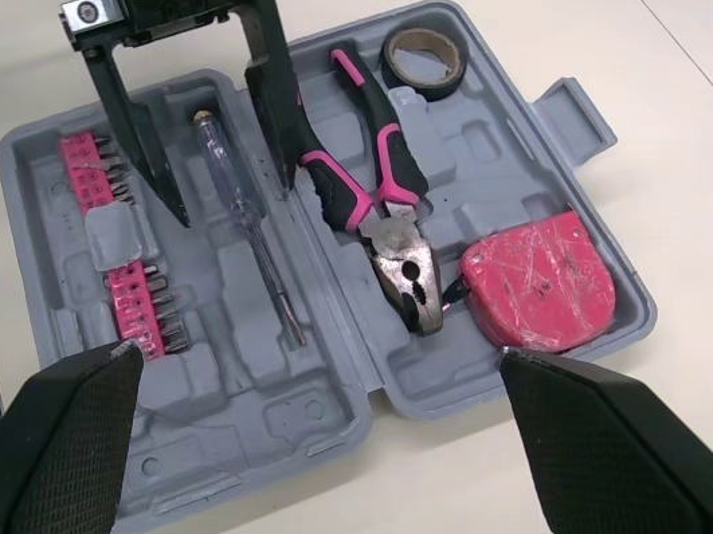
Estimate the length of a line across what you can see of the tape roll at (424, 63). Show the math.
Real size ~ 4.1 cm
Endpoints: (384, 49), (462, 77)
Size in pixels = sqrt((462 - 384)**2 + (77 - 49)**2) = 83 px
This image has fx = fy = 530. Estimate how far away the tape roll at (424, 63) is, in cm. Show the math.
Depth = focal length * real size / size in pixels = 530 * 4.1 / 83 = 26.2 cm
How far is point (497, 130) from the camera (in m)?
0.253
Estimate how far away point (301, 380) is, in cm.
21.7
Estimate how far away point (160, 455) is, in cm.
21.3
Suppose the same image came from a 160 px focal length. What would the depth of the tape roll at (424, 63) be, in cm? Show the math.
Depth = focal length * real size / size in pixels = 160 * 4.1 / 83 = 7.9 cm
